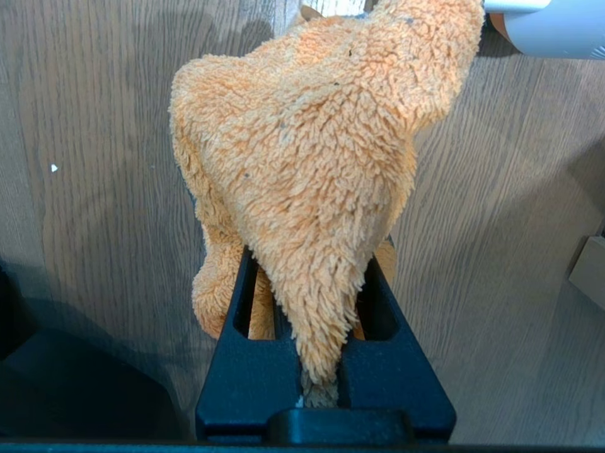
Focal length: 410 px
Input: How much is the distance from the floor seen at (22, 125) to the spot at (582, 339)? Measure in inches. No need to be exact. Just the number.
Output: 26
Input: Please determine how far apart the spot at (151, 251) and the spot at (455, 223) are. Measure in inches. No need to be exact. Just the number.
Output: 13
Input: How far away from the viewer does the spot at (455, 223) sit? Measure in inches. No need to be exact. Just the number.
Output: 17
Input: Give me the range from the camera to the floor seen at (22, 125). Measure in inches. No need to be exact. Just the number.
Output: 14
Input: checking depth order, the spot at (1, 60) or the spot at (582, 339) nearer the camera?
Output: spot at (1, 60)
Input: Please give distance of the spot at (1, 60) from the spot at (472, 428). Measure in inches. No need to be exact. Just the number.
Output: 28
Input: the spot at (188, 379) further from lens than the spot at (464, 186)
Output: Yes
